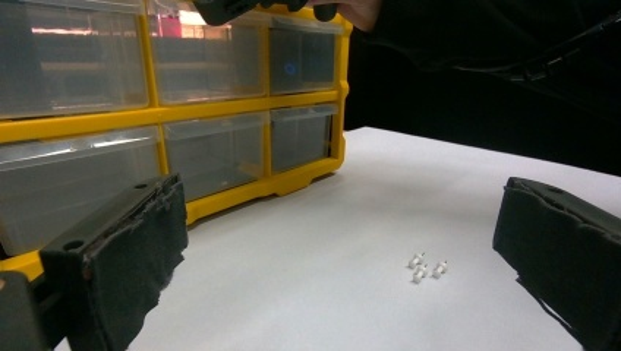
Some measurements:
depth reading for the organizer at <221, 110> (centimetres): 30.9
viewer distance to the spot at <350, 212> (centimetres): 36.1
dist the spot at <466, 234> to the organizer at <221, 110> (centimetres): 27.6
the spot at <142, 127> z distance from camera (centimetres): 26.1
